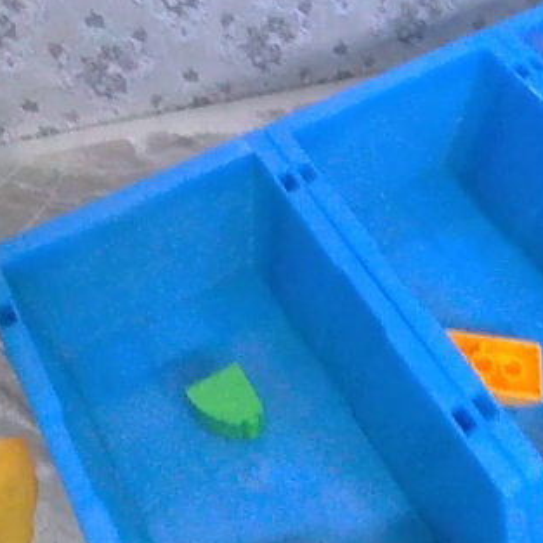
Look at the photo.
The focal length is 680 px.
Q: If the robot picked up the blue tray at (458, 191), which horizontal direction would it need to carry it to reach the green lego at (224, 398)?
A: left
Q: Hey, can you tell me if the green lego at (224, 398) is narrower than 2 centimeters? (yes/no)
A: No.
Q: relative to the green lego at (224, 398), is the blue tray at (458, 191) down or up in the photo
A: up
